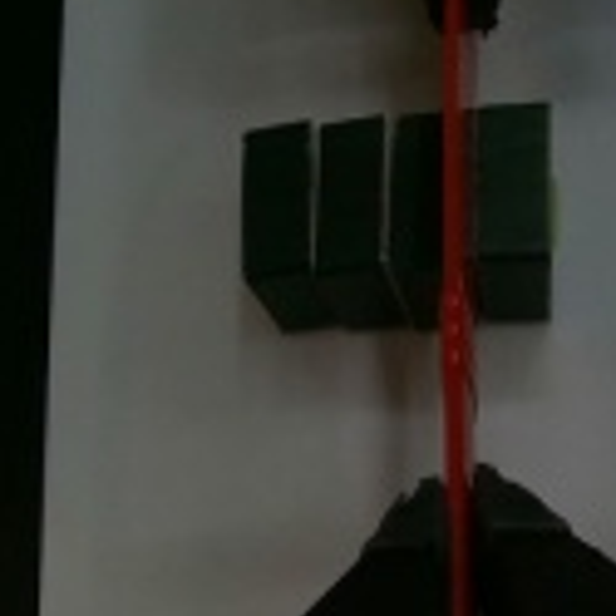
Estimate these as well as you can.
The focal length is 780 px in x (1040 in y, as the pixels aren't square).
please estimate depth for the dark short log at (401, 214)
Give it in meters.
0.211m
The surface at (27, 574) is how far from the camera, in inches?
10.0in
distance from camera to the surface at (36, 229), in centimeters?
29.8cm
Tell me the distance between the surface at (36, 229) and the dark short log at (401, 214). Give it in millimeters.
150mm
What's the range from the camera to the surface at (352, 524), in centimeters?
22.6cm
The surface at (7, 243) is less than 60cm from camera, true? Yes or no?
Yes
